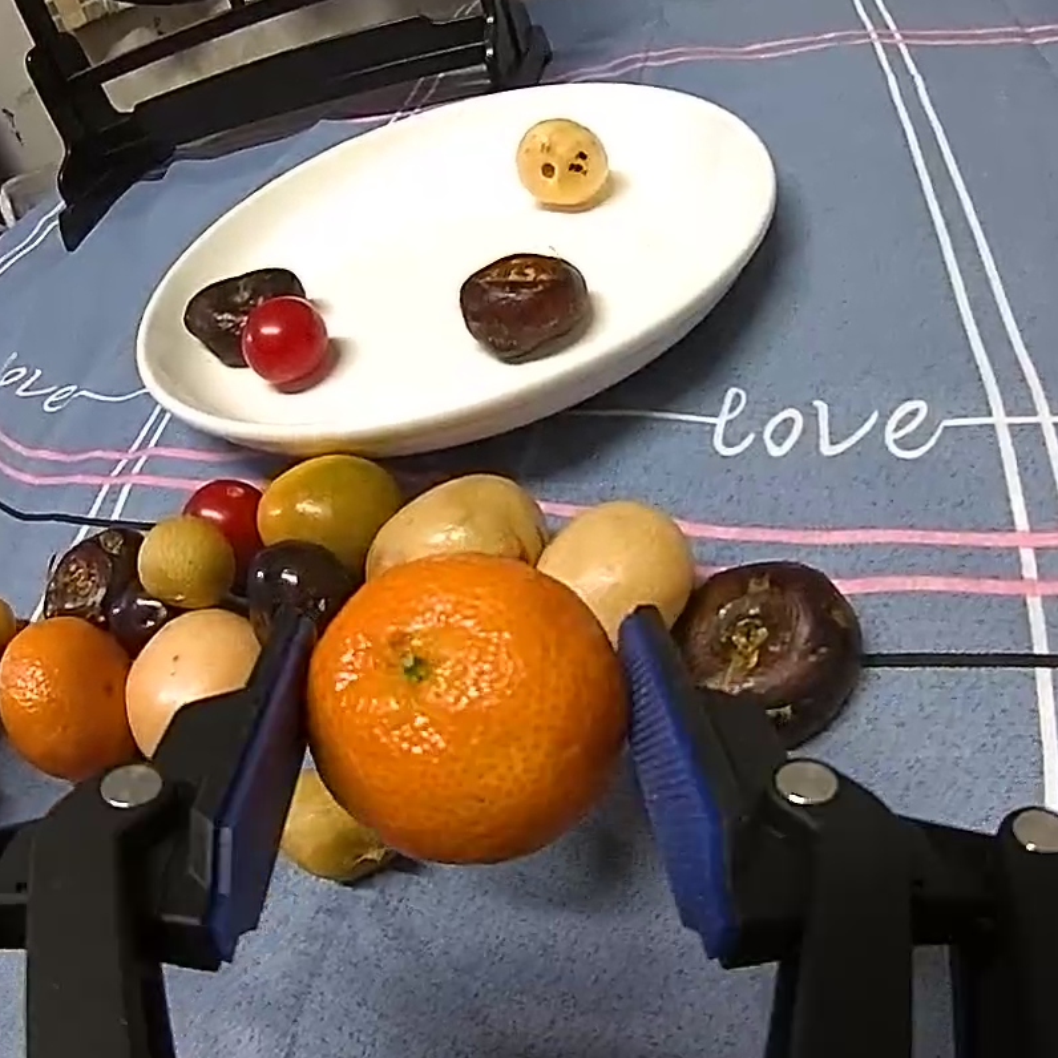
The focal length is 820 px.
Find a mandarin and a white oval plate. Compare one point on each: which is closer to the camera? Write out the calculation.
Mandarin: pixel (465, 690), depth ≈ 9.8 cm
White oval plate: pixel (384, 222), depth ≈ 38.4 cm
Comparison: 9.8 < 38.4
Answer: mandarin
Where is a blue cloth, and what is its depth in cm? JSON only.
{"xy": [1056, 270], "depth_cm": 21.6}
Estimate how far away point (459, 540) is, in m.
0.182
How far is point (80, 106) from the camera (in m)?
0.552
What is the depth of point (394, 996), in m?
0.136
